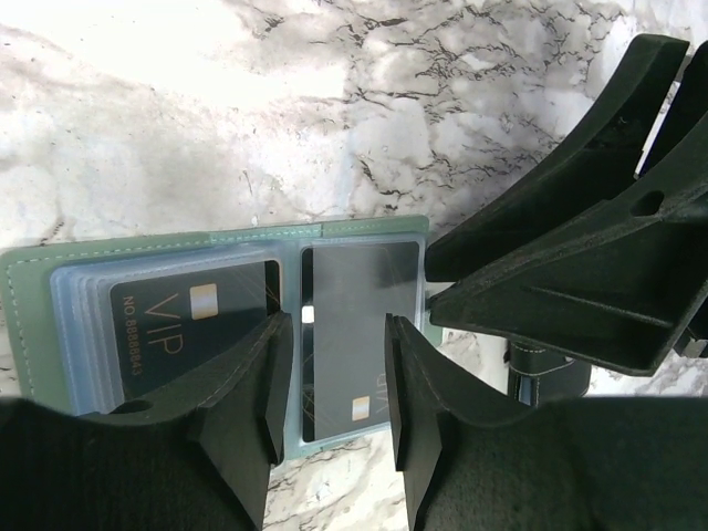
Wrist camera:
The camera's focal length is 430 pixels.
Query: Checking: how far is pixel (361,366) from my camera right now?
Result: Roughly 0.192 metres.
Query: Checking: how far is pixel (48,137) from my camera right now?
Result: Roughly 0.119 metres.
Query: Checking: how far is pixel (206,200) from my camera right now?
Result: Roughly 0.147 metres.
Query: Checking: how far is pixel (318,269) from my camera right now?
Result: Roughly 0.172 metres.
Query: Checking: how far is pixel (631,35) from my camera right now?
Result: Roughly 0.269 metres.
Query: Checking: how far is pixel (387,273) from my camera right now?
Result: Roughly 0.194 metres.
